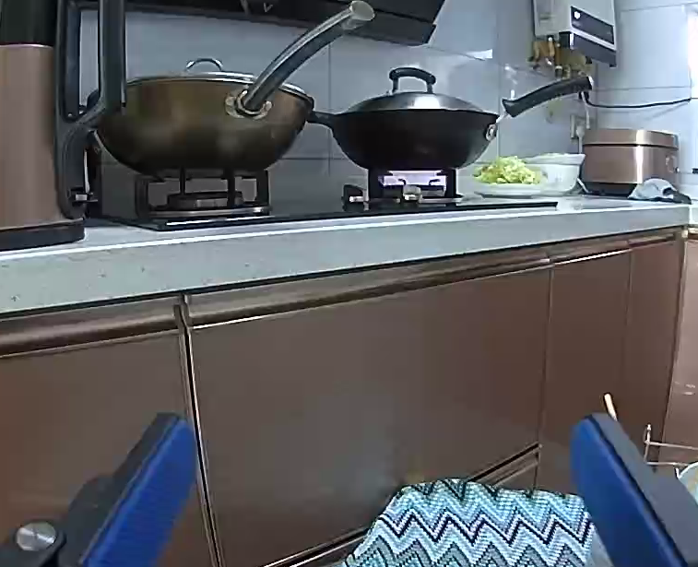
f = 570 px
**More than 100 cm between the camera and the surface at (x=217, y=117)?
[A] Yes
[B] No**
B

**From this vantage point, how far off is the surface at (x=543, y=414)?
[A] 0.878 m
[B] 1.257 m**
A

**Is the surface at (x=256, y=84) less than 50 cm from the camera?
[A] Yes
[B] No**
B

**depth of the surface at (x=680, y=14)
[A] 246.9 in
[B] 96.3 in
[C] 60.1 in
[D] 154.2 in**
C

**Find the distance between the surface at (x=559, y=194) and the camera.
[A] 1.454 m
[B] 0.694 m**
A

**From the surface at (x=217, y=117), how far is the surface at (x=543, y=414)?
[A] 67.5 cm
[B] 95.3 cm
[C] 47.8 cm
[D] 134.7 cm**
A

